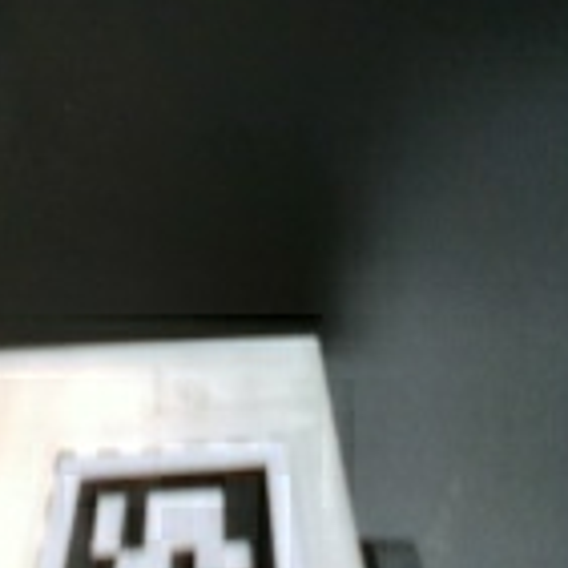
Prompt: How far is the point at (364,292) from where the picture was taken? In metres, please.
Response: 0.100 m

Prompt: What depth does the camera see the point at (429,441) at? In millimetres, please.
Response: 106 mm

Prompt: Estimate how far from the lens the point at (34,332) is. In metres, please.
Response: 0.099 m

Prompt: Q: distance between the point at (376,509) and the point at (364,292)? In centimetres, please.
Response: 2.2 cm

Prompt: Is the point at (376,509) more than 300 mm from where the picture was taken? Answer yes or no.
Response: No

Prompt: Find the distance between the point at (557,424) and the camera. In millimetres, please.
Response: 107 mm

